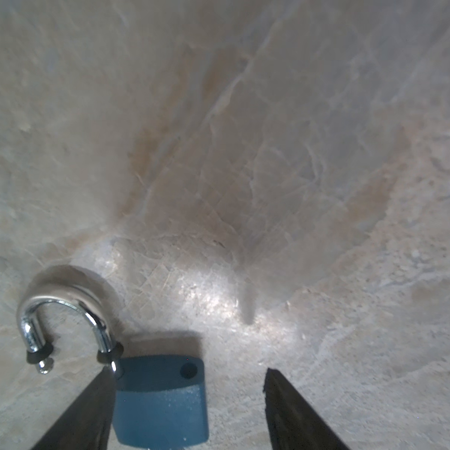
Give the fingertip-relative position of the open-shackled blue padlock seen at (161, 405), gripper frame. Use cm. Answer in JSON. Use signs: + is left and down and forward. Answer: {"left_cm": 1.1, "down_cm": 1.5, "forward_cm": 0.2}
